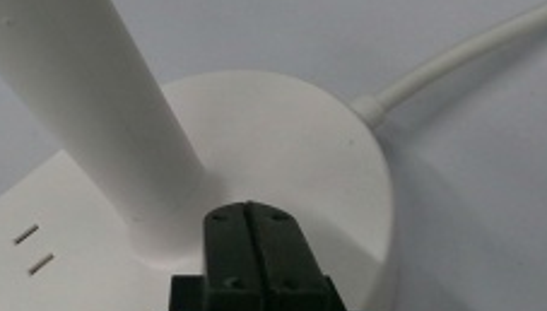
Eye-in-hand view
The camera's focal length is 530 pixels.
Of the stem at 80,100 and point 466,131, the one farther from the camera is point 466,131.
Seen from the camera, point 396,68 lies at a depth of 19.0 cm.
Measured from the camera, point 251,150 is 14.2 cm away.
